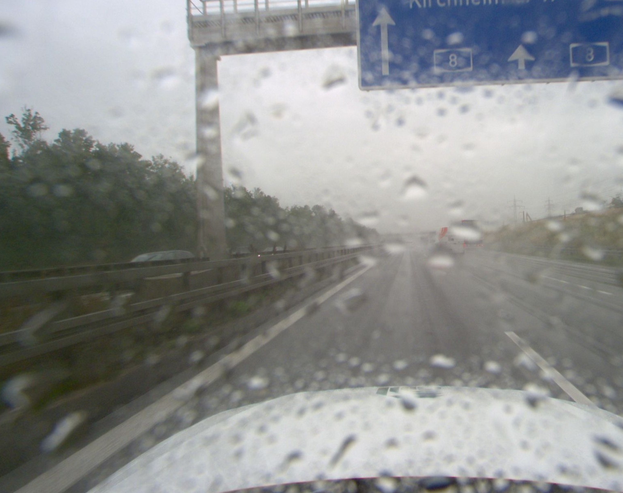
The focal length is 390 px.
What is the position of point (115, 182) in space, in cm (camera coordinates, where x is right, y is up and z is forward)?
(-1960, 681, 4763)

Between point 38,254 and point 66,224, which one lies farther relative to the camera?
point 66,224

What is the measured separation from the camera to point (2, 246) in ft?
114

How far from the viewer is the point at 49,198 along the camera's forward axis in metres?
39.1

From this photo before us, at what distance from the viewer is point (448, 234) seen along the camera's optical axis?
27591 millimetres

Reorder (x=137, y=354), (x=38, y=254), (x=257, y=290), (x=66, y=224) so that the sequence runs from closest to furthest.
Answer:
(x=137, y=354)
(x=257, y=290)
(x=38, y=254)
(x=66, y=224)

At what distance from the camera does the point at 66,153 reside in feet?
148

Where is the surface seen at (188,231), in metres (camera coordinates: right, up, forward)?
(-15.15, 2.08, 57.43)

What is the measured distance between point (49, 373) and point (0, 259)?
112 ft

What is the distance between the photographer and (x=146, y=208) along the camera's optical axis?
50.4 m

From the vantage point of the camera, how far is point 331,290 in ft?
39.7

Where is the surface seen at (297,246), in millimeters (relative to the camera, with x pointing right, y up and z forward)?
(-465, -17, 20781)

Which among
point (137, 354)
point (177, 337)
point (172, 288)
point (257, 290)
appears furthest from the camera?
point (257, 290)

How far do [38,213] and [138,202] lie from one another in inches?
469

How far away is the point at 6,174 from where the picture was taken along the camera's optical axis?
33800 mm

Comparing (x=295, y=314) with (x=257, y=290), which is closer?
(x=295, y=314)

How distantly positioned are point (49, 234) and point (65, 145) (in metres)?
9.56

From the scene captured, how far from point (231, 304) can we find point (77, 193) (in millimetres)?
38545

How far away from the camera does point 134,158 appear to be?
48.7 meters

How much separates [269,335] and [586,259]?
82.5 ft

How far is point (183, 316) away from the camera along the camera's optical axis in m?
8.03

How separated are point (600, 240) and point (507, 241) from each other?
16439 mm

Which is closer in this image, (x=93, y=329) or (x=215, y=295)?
(x=93, y=329)
